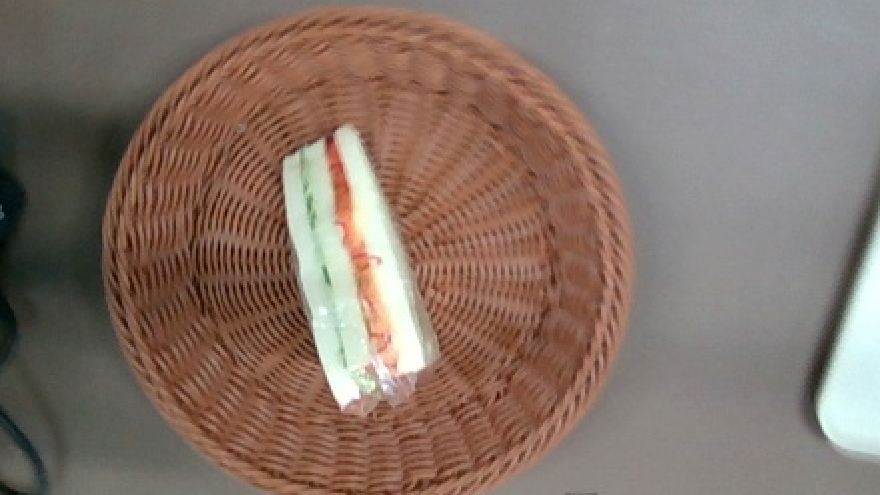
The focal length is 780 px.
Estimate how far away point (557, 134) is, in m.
0.407
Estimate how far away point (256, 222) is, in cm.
46.7
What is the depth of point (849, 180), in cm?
46.6
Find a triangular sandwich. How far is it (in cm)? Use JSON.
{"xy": [356, 266], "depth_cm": 39.8}
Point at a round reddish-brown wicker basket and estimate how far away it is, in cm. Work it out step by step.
Pixel: (509, 164)
Opposite edges: (102, 232), (628, 288)
Size in pixels = sqrt((628 - 102)**2 + (288 - 232)**2) = 529 px
Actual size ~ 29.0 cm
Depth = focal length * actual size / size in pixels = 780 * 29.0 / 529 = 42.8 cm
